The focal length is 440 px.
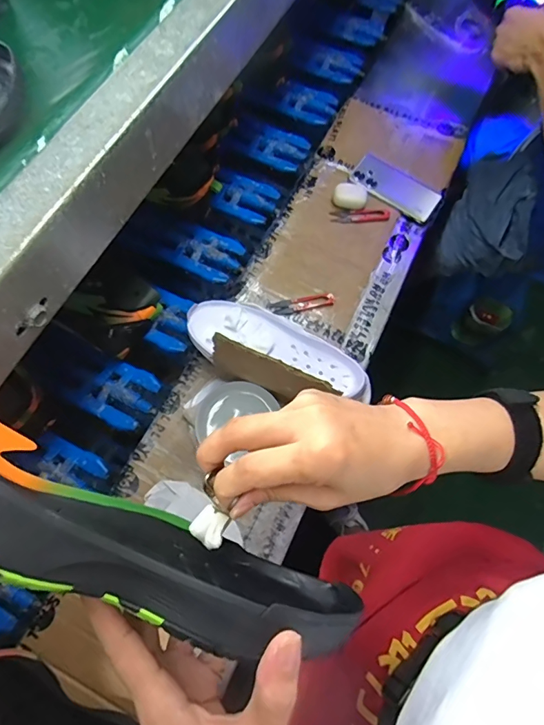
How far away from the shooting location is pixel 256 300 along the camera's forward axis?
691mm

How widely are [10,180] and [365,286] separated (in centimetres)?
54.4

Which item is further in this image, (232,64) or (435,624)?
(232,64)

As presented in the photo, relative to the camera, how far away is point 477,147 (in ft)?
3.39

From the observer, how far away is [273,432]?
256mm

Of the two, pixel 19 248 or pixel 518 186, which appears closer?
pixel 19 248

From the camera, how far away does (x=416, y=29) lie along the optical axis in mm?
1003

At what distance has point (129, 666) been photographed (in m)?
0.22

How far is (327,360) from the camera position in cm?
61.7

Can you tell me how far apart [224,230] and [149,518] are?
823 mm

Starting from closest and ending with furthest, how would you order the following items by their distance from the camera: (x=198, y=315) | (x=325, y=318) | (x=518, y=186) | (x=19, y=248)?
(x=19, y=248) → (x=198, y=315) → (x=325, y=318) → (x=518, y=186)

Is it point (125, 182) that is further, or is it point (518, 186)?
point (518, 186)

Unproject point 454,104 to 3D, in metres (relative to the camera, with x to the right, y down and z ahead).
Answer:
(0.398, -0.567, 0.966)

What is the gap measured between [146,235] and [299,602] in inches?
25.52

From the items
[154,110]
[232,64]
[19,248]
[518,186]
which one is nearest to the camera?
[19,248]

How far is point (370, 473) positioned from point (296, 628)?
8.9 cm

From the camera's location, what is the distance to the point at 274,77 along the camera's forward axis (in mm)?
872

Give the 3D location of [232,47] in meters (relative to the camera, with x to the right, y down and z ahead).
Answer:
(-0.037, -0.293, 0.401)

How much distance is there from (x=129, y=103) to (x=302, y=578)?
36.0 centimetres

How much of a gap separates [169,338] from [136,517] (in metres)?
0.45

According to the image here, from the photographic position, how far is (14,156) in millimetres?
295

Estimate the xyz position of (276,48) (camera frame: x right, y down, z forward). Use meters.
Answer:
(0.009, -0.600, 0.827)

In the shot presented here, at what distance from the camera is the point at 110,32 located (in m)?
0.35
